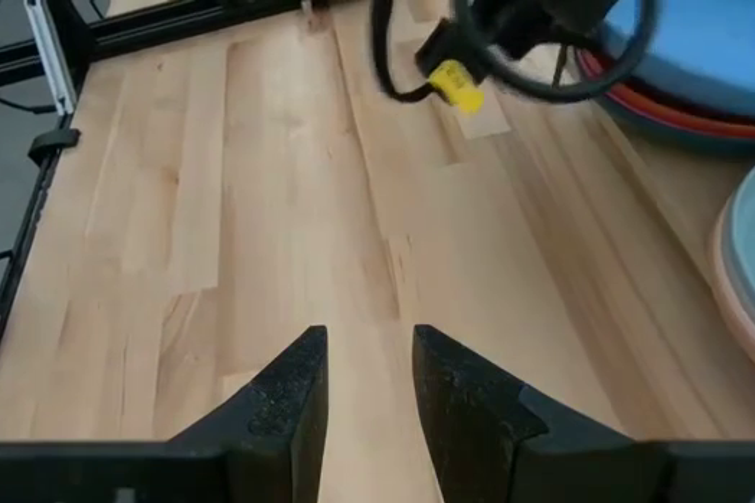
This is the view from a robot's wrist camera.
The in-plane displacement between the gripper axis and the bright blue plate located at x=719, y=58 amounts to 0.25 m right and 0.07 m up.
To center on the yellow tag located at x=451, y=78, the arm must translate right.
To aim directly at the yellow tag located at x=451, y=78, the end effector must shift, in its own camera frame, up.
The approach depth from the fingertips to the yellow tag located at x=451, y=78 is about 0.20 m.
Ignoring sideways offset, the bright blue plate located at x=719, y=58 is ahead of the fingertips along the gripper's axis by 0.24 m.
